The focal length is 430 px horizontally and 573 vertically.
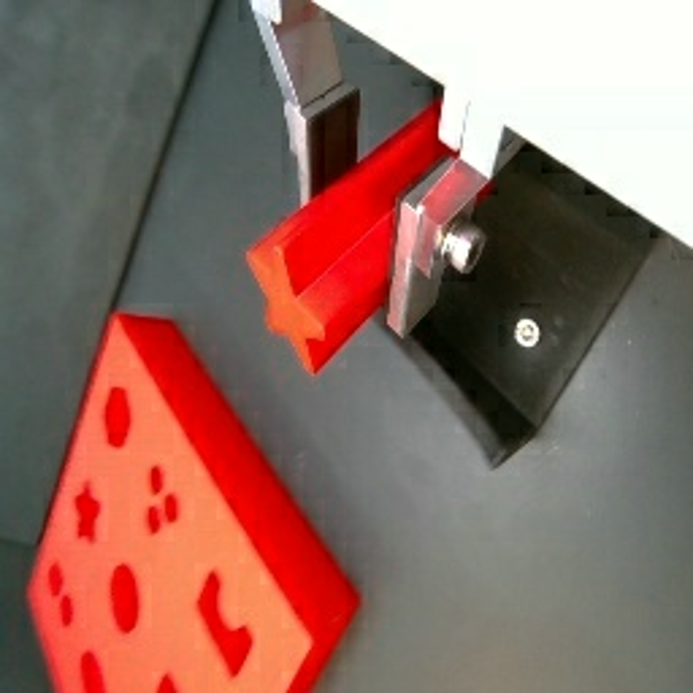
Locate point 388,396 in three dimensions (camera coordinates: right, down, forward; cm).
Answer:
(2.9, 2.0, 24.5)

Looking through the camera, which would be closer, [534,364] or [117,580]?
[534,364]

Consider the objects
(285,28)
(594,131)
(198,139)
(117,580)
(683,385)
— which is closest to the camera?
(594,131)

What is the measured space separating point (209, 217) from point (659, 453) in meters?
0.304

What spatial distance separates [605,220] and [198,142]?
29.3 cm

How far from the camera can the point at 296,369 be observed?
28.2 centimetres

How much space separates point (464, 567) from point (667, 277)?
0.446ft

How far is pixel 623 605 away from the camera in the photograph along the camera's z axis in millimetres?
180

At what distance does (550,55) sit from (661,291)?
6.00 inches

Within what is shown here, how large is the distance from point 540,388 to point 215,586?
0.203 metres

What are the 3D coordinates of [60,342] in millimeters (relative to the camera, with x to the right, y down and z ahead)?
(-265, -5, 401)

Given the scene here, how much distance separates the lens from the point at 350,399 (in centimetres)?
25.9

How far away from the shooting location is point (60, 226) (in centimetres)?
36.8

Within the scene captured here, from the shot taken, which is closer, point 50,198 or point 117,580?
point 117,580

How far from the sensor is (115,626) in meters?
0.302

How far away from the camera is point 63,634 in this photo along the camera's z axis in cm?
34.2

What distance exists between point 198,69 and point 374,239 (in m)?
0.286

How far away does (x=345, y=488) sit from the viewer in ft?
0.849

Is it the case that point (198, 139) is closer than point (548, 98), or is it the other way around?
point (548, 98)

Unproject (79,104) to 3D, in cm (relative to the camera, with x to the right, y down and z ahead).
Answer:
(-20.9, -14.9, 33.9)

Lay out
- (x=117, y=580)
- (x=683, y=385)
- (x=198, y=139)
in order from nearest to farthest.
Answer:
1. (x=683, y=385)
2. (x=117, y=580)
3. (x=198, y=139)

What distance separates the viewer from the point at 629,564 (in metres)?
0.179

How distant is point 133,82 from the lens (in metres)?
0.339
